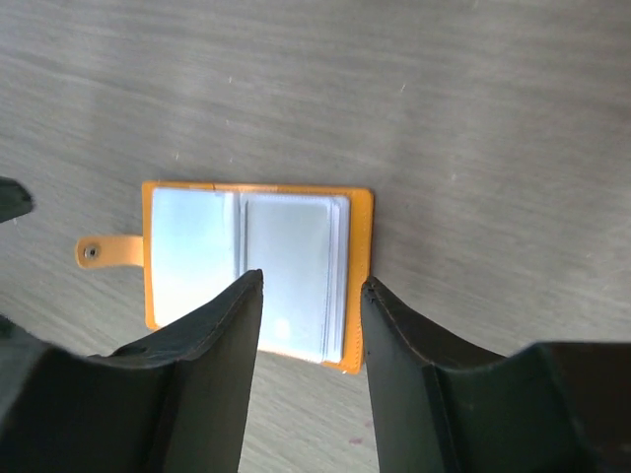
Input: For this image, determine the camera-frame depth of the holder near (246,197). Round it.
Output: 9 in.
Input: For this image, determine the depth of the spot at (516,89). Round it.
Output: 7 in.
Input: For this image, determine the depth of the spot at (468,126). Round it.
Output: 7 in.
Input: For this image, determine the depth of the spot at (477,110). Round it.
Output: 7 in.
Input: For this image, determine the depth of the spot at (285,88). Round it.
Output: 9 in.
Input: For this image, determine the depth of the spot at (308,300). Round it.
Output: 9 in.
